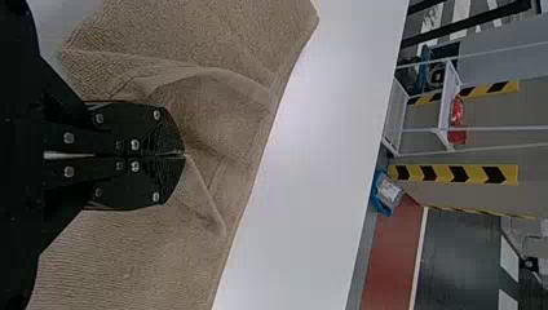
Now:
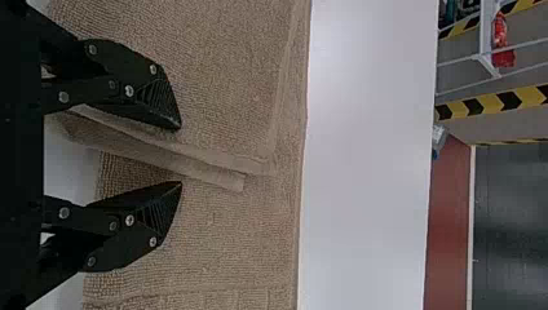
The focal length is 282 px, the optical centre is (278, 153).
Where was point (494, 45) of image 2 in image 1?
[451, 123]
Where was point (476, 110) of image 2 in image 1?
[430, 177]
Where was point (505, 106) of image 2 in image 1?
[455, 178]
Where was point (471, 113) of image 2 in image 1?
[425, 178]
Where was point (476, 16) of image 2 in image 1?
[440, 92]
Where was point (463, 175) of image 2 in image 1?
[413, 233]
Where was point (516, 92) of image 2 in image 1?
[465, 168]
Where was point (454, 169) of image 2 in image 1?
[405, 227]
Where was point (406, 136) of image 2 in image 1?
[336, 226]
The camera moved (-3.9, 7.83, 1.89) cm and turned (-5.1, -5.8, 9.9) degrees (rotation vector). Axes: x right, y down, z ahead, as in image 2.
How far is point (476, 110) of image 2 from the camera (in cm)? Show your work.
Match in image 1: (430, 177)
Lens distortion: small
Corrected for the turn = (430, 177) rotated by (5.1, 5.8, -9.9) degrees = (469, 122)
Shift in y = 122 - 110 = 12 px
Pixels from centre = 122 - 153 = -31 px
Depth = (focal length * move down - pixels from centre * move ahead) / shift = (282 * 7.83 - (-31) * 1.89) / 12 = (2208.06 - (-58.59)) / 12 = 2266.65 / 12 = 188.9 cm
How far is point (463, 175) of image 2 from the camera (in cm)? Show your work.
Match in image 1: (413, 233)
Lens distortion: small
Corrected for the turn = (413, 233) rotated by (5.1, 5.8, -9.9) degrees = (457, 183)
Shift in y = 183 - 175 = 8 px, too small to triangulate
Depth by eye ≈ 246.5 cm
